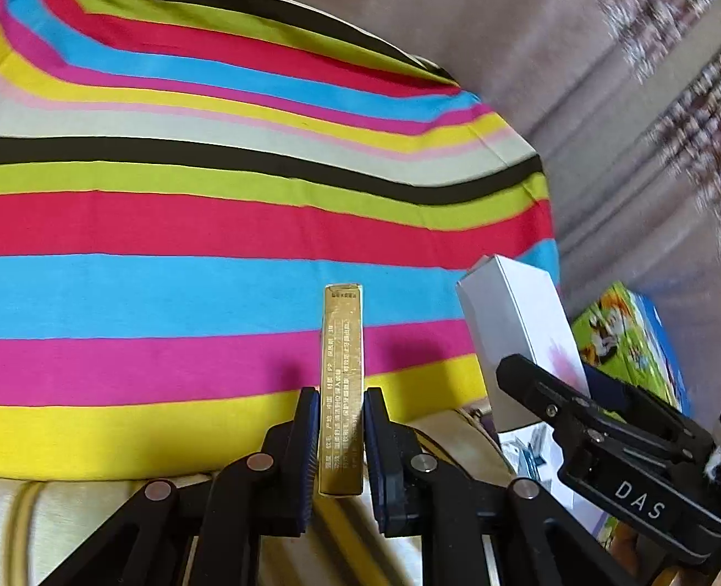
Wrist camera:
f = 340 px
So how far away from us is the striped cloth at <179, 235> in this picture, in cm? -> 23.0
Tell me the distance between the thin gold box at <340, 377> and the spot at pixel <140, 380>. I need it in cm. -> 12.9
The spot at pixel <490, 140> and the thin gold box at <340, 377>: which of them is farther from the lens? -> spot at pixel <490, 140>
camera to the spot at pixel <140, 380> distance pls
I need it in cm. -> 16.3
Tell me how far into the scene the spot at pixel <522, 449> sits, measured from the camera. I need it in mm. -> 409
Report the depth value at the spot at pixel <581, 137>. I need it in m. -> 0.588
